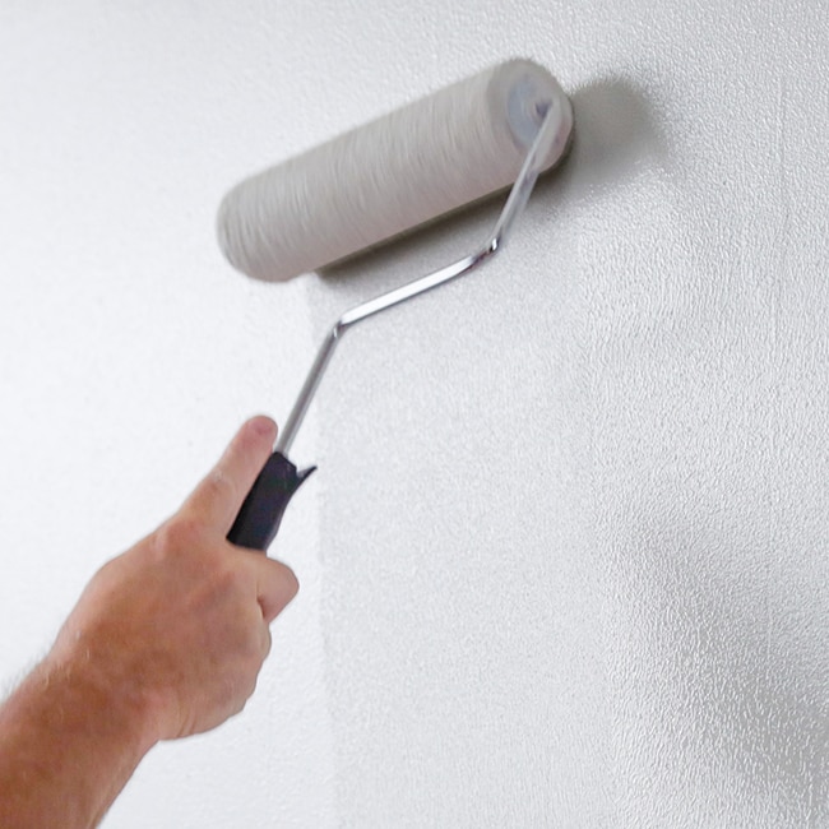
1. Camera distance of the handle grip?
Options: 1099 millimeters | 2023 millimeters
1099 millimeters
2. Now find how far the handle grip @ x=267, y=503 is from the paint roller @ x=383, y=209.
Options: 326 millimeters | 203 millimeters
203 millimeters
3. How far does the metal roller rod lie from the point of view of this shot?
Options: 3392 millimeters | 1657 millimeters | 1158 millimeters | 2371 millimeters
1158 millimeters
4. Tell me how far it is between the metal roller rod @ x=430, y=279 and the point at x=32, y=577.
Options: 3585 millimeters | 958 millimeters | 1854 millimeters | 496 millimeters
496 millimeters
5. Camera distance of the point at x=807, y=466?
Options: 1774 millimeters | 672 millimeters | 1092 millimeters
1092 millimeters
